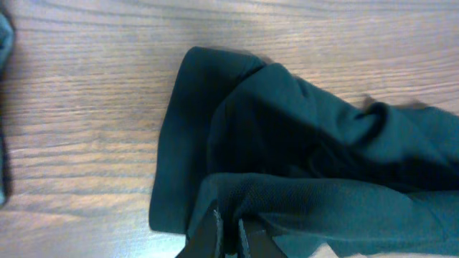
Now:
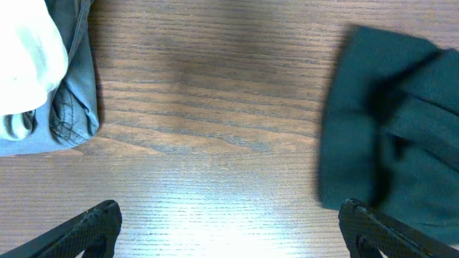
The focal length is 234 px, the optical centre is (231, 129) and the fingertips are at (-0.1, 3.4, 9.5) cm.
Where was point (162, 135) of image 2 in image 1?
[80, 197]
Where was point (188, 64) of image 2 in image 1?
[104, 121]
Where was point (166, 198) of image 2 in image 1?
out of view
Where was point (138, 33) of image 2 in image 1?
[50, 97]
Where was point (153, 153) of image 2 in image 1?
[71, 219]
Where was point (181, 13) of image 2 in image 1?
[94, 73]
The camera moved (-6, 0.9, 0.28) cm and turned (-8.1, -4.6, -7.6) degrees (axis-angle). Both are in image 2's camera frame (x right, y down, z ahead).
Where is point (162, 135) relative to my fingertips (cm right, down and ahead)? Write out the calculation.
Same point in image 1: (80, 197)
Lens distortion: small
Corrected for the turn = (80, 197) rotated by (8.1, 4.6, 7.6) degrees = (104, 142)
Shift in x = 104 - 162 = -58 px
Pixels from centre = 104 - 231 = -127 px
Depth = (focal length * move right - pixels from centre * move ahead) / shift = (234 * (-6) - (-127) * 0.28) / (-58) = (-1404 - (-35.56)) / (-58) = -1368.44 / (-58) = 23.6 cm
Right of the camera = (x - centre x) * depth / focal length = (162 - 231) * 23.6 / 234 = -7.0 cm
Down from the camera = (y - centre y) * depth / focal length = (135 - 129) * 23.6 / 234 = 0.6 cm
Offset = (right, down, depth) - fingertips = (-7.0, 0.6, 23.6) - (-0.1, 3.4, 9.5) = (-6.9, -2.8, 14.1) cm
Is that point where the fingertips would close? no
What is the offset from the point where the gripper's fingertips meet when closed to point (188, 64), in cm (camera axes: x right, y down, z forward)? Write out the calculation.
Same point in image 1: (104, 121)
Lens distortion: small
Corrected for the turn = (104, 121) rotated by (8.1, 4.6, 7.6) degrees = (129, 73)
Shift in x = 129 - 188 = -59 px
Pixels from centre = 129 - 231 = -102 px
Depth = (focal length * move right - pixels from centre * move ahead) / shift = (234 * (-6) - (-102) * 0.28) / (-59) = (-1404 - (-28.56)) / (-59) = -1375.44 / (-59) = 23.3 cm
Right of the camera = (x - centre x) * depth / focal length = (188 - 231) * 23.3 / 234 = -4.3 cm
Down from the camera = (y - centre y) * depth / focal length = (64 - 129) * 23.3 / 234 = -6.5 cm
Offset = (right, down, depth) - fingertips = (-4.3, -6.5, 23.3) - (-0.1, 3.4, 9.5) = (-4.2, -9.9, 13.8) cm
Is that point where the fingertips would close? no
